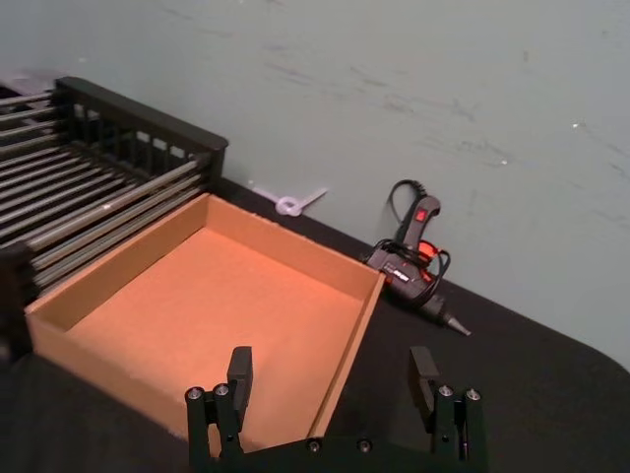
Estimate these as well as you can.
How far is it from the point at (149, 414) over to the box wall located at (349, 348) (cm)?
14.1 cm
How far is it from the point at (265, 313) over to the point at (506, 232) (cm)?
25.7 cm
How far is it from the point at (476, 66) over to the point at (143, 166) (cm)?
36.2 cm
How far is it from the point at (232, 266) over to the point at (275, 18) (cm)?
26.0 cm
